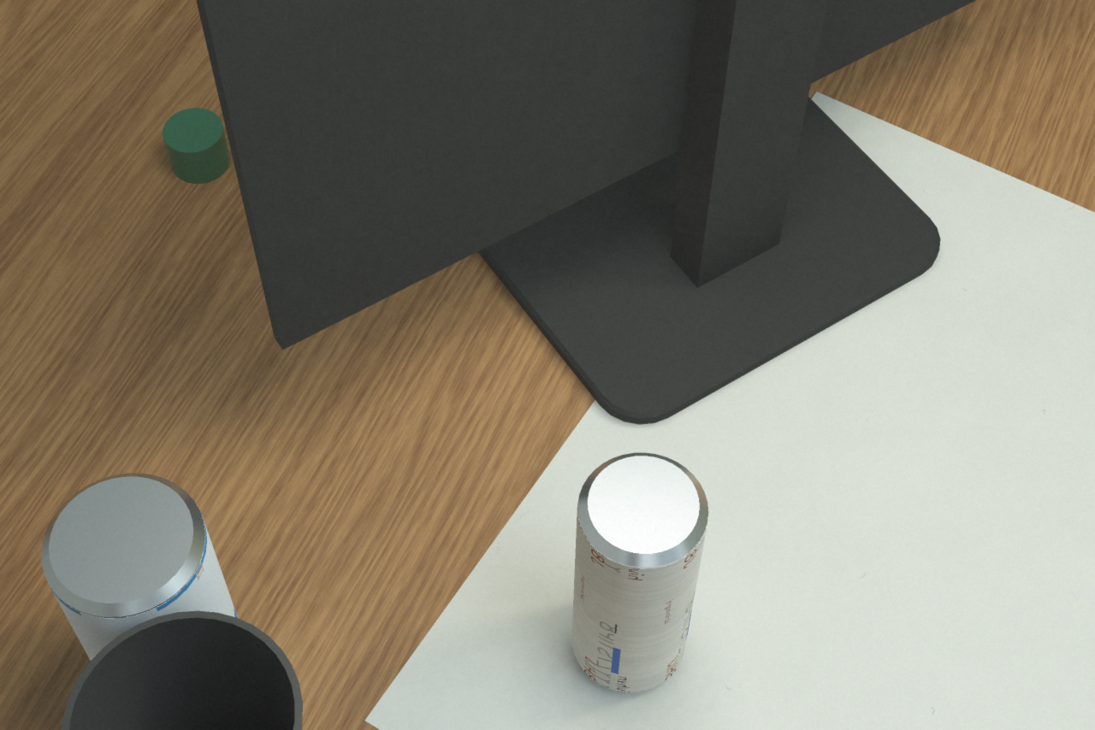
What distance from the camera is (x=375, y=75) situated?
649mm

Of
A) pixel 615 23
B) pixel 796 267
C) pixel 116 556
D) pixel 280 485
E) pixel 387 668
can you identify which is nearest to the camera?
pixel 116 556

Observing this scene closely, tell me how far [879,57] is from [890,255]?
159 millimetres

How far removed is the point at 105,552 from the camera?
66.0 cm

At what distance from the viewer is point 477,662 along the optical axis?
765 millimetres

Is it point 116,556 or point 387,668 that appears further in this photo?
point 387,668

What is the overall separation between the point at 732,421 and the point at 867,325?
3.84 inches

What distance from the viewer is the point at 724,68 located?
740 mm

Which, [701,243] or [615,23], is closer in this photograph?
[615,23]

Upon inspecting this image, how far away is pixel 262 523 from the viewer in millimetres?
806

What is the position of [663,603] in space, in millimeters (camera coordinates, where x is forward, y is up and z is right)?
(679, -99, 48)

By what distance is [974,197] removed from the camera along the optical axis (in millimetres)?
924

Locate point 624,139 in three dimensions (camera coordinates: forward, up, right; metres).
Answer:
(0.782, 0.107, 0.036)

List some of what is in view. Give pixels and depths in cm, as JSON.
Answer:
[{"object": "monitor", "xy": [547, 122], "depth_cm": 73.7}]

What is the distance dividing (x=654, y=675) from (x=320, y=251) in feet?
0.794

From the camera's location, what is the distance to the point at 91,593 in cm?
65.0

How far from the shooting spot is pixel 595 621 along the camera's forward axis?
0.704m

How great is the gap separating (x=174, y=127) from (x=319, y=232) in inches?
9.99
